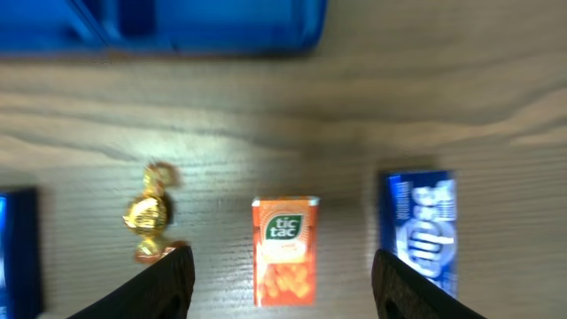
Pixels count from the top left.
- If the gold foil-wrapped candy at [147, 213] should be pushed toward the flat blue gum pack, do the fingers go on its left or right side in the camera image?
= left
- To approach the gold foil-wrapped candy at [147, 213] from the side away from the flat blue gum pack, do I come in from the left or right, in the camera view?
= left
